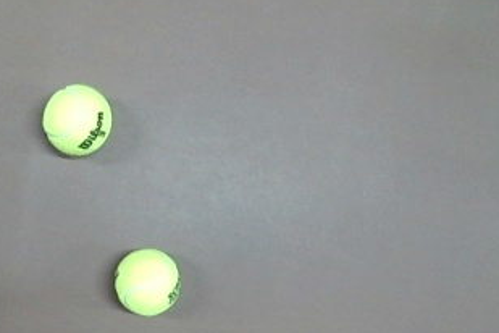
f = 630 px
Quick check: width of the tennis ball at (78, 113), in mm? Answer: 66 mm.
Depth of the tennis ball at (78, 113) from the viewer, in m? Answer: 0.596 m.
